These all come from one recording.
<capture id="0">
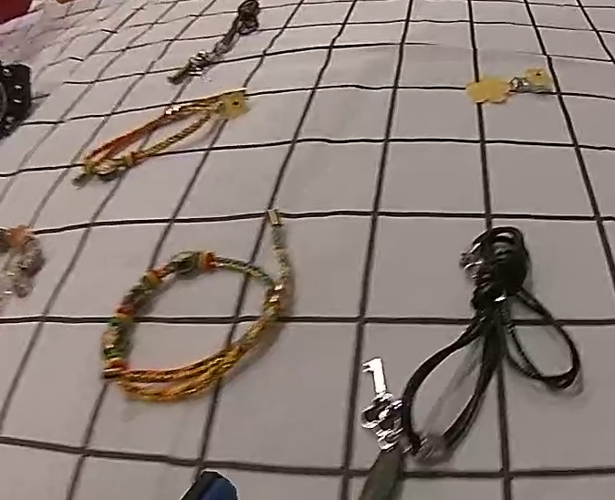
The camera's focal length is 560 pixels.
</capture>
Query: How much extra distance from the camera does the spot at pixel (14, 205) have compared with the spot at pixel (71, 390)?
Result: 8.7 cm
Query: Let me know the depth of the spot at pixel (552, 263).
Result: 16.4 cm
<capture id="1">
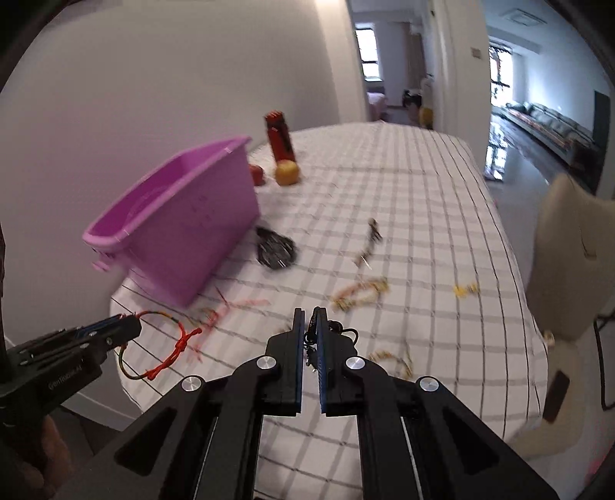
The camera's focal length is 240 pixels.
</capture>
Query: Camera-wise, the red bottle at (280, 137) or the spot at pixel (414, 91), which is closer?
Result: the red bottle at (280, 137)
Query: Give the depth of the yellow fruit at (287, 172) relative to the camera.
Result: 58.5 cm
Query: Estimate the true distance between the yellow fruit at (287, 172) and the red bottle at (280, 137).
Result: 18.1 cm
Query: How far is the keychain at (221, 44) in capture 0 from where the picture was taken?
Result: 33.2 cm
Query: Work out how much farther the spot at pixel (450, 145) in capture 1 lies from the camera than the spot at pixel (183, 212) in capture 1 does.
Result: 36.8 cm
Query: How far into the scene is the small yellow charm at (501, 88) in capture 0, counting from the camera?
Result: 24.7 cm
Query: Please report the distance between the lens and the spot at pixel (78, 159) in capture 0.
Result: 26.5 cm
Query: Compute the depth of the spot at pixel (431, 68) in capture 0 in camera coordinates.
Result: 27.0 cm
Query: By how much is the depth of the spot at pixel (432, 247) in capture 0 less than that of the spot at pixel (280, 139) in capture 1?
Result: 49.3 cm
